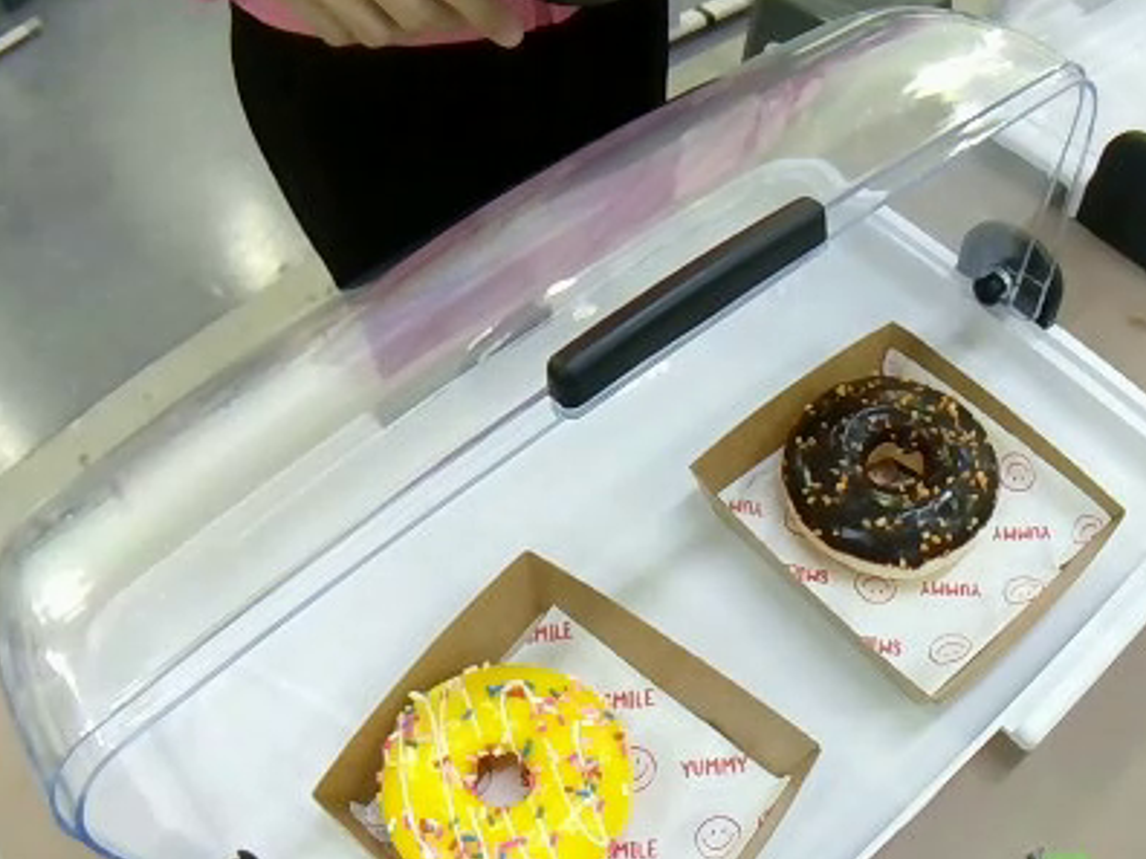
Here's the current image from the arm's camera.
Q: Which way in the image would the chocolate donut at pixel (886, 464) need to slide to cover the yellow donut at pixel (473, 851), left or right?
A: left
Q: If the chocolate donut at pixel (886, 464) and the yellow donut at pixel (473, 851) swapped places, which one would move leftward in the picture, the chocolate donut at pixel (886, 464) or the yellow donut at pixel (473, 851)?
A: the chocolate donut
